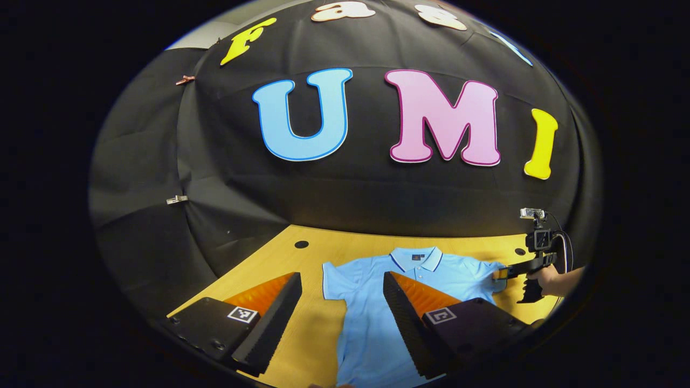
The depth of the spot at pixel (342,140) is 0.44 m.
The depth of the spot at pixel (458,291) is 0.29 m.
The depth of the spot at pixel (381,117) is 0.40 m.
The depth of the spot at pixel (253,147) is 0.51 m.
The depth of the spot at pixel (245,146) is 0.51 m.
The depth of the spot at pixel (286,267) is 0.46 m.
